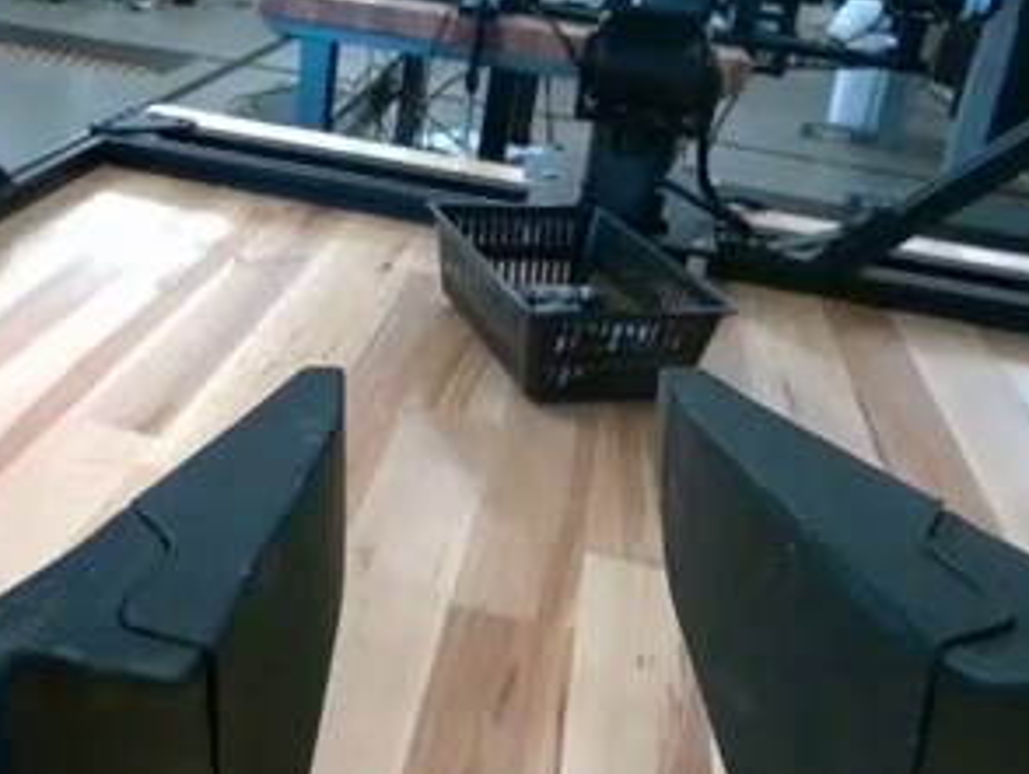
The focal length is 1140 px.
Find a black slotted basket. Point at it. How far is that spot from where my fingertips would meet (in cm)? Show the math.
Where the fingertips would meet: pixel (514, 428), depth ≈ 11.0 cm
Black slotted basket: pixel (586, 355), depth ≈ 54.3 cm
Ahead = object depth - fingertip depth = 54.3 - 11.0 = 43.3 cm
Right of the fingertips ≈ 7.4 cm
Down from the fingertips ≈ 4.1 cm
Distance = √(ahead² + right² + down²) = √(43.3² + 7.4² + 4.1²) = 44.1 cm
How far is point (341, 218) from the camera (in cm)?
76.4
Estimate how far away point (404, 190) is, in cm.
78.7
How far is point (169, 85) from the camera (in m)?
4.461
